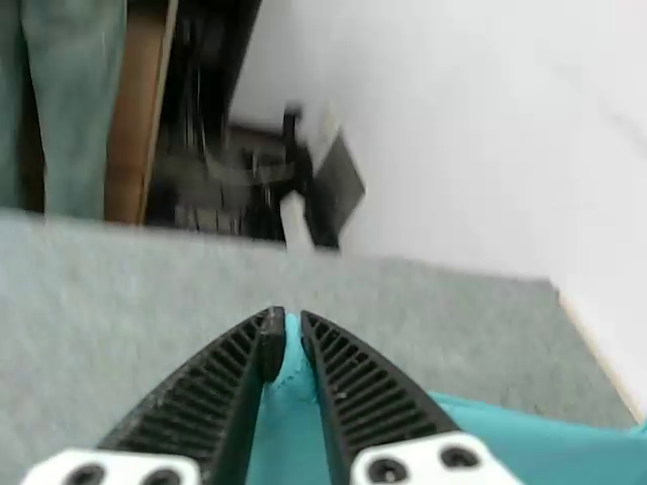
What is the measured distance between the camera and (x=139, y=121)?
1.243 meters

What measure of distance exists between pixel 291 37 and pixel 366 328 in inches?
55.81

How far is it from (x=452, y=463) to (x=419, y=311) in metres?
0.572

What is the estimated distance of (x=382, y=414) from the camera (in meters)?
0.086

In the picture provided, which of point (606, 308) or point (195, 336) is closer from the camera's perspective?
point (195, 336)

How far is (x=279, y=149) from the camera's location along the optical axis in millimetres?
1919

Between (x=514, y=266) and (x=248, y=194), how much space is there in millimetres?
1210

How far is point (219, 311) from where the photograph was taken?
1.661 ft

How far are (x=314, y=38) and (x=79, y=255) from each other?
140.3 cm

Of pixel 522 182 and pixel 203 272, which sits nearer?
pixel 203 272

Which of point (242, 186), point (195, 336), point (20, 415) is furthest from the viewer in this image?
point (242, 186)

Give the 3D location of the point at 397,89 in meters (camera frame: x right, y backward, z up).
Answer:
(0.218, -1.184, 0.379)

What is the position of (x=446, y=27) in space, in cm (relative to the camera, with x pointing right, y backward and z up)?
(29.8, -103.4, 46.8)

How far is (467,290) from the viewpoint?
703 mm

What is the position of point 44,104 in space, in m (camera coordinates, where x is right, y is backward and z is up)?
(-0.538, -0.928, 0.266)

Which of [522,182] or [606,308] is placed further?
[522,182]

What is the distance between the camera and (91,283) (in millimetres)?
471

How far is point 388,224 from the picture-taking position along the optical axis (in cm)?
116.7

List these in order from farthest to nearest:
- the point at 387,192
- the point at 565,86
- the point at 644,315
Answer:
the point at 387,192
the point at 565,86
the point at 644,315

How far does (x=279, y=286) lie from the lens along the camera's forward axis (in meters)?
0.564

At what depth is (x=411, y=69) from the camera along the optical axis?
3.742 feet

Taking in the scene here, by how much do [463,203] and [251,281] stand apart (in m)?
0.551

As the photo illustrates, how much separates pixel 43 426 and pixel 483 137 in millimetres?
841
